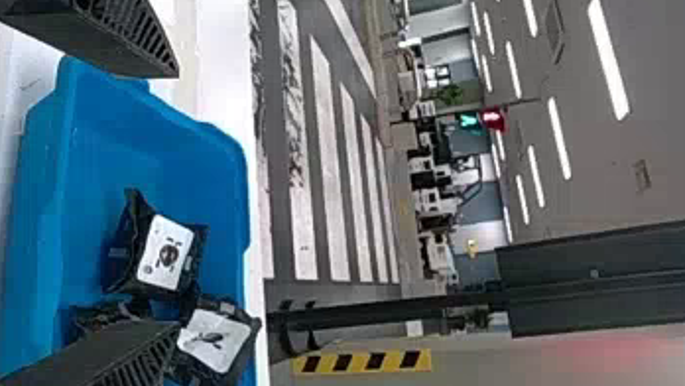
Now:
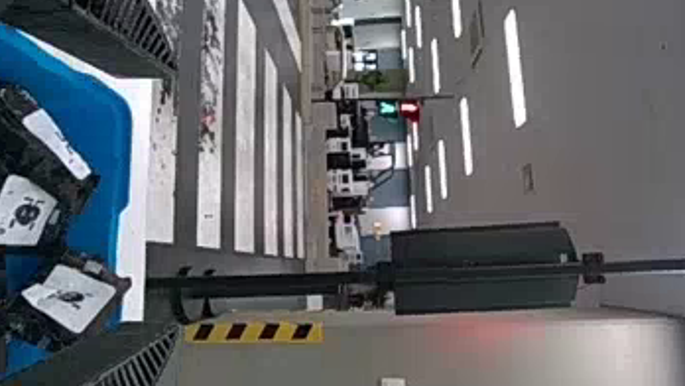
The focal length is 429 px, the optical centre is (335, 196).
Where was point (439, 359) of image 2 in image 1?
[567, 384]
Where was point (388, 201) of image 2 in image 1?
[480, 216]
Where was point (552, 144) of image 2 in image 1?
[666, 133]
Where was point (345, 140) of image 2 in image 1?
[427, 159]
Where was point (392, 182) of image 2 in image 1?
[481, 196]
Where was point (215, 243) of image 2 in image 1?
[313, 274]
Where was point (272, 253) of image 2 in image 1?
[368, 280]
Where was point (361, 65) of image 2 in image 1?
[434, 82]
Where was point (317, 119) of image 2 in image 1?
[397, 141]
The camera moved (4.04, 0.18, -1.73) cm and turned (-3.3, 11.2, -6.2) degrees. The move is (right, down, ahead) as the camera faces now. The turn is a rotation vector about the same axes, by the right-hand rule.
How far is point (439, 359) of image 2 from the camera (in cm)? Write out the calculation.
Same point in image 1: (567, 384)
Lens distortion: small
Without the rotation = (567, 384) rotated by (3.3, -11.2, 6.2) degrees = (446, 360)
Parallax in x = 446 - 439 = 7 px, too small to triangulate
Estimated depth: about 228.7 cm
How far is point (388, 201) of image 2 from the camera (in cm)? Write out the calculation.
Same point in image 1: (480, 216)
Lens distortion: small
Without the rotation = (480, 216) rotated by (3.3, -11.2, 6.2) degrees = (390, 201)
Parallax in x = 390 - 388 = 2 px, too small to triangulate
Estimated depth: about 889.8 cm
